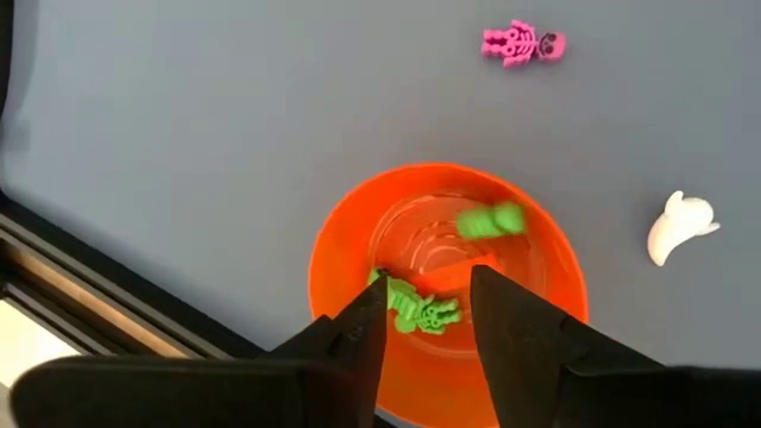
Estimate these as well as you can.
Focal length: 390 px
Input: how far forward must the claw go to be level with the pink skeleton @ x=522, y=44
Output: 3.3 in
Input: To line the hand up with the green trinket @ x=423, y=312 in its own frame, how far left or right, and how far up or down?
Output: right: 0.4 in, down: 2.2 in
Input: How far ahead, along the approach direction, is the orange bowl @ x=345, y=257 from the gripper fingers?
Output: 3.0 in
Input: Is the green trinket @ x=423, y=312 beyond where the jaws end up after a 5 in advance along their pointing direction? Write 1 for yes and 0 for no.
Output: 0
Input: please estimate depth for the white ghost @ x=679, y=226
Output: 6.2 in
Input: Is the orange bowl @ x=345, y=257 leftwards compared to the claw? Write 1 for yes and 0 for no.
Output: 1
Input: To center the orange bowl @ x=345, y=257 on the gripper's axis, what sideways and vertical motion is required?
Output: left: 1.2 in, down: 1.1 in
